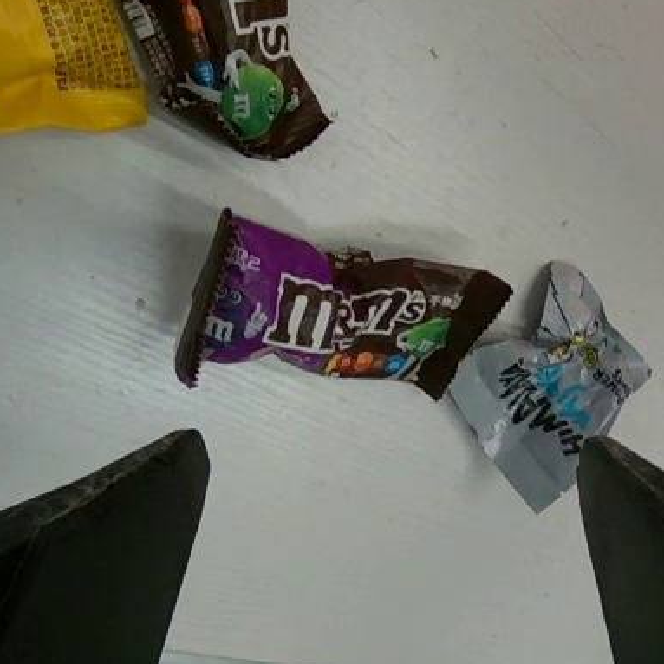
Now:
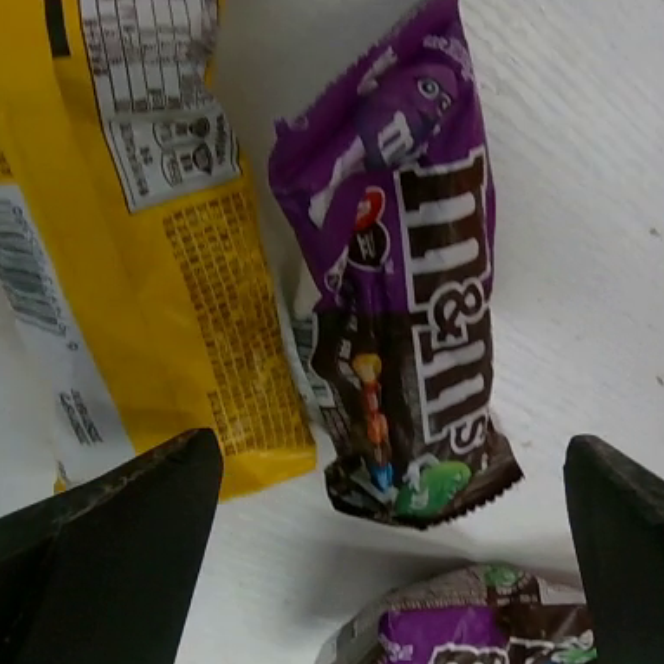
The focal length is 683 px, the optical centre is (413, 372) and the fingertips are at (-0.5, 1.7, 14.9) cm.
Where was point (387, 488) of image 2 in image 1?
[210, 86]
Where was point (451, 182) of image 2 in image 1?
out of view
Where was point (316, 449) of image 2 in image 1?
[144, 90]
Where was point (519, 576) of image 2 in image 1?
[351, 248]
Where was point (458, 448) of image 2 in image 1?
[267, 53]
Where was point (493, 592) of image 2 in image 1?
[330, 255]
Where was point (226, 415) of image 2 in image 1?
[53, 15]
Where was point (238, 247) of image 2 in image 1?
out of view
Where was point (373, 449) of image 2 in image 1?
[192, 39]
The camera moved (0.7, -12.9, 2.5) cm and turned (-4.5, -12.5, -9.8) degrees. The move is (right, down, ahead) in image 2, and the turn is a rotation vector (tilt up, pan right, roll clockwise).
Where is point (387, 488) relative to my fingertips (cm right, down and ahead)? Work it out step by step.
In image 1: (210, 86)
Lens distortion: small
Without the rotation = (210, 86) rotated by (4.5, 12.5, 9.8) degrees = (415, 13)
Parallax in y = 13 − 488 = -475 px
Pixels from centre = 13 − 372 = -359 px
Depth = (focal length × move down − pixels from centre × move ahead) ÷ parallax = (683 × (-12.9) − (-359) × 2.5) ÷ (-475) = (-8810.7 − (-897.5)) ÷ (-475) = -7913.2 ÷ (-475) = 16.7 cm
Right of the camera = (x − centre x) × depth ÷ focal length = (387 − 413) × 16.7 ÷ 683 = -0.6 cm
Down from the camera = (y − centre y) × depth ÷ focal length = (488 − 372) × 16.7 ÷ 683 = 2.8 cm
From the fingertips = (right, down, depth) − fingertips = (-0.6, 2.8, 16.7) − (-0.5, 1.7, 14.9) = (-0.1, 1.1, 1.8) cm
Between the fingers? no
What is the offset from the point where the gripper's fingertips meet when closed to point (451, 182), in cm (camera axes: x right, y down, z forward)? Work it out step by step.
In image 1: out of view, so can't triangulate
Estimated depth ≈ 13.3 cm
Right of the camera = (x − centre x) × depth ÷ focal length = (451 − 413) × 13.3 ÷ 683 = 0.7 cm
Down from the camera = (y − centre y) × depth ÷ focal length = (182 − 372) × 13.3 ÷ 683 = -3.7 cm
From the fingertips = (right, down, depth) − fingertips = (0.7, -3.7, 13.3) − (-0.5, 1.7, 14.9) = (1.2, -5.4, -1.6) cm
Between the fingers? no
